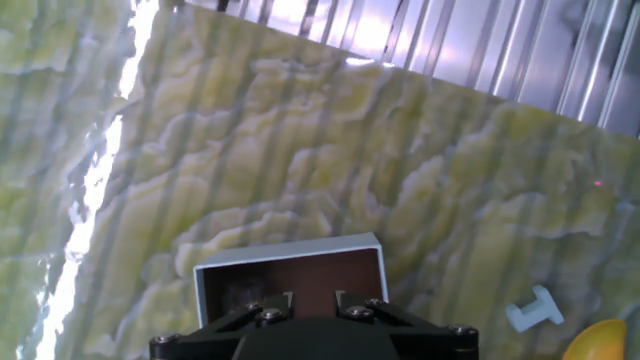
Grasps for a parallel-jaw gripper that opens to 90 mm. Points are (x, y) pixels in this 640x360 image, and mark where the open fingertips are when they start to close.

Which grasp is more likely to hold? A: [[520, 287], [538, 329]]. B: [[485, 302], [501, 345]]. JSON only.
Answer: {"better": "A", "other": "misses"}

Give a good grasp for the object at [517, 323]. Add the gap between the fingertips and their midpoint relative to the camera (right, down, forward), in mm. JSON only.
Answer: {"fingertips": [[517, 289], [541, 333]], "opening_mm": 44, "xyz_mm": [184, 120, 405]}

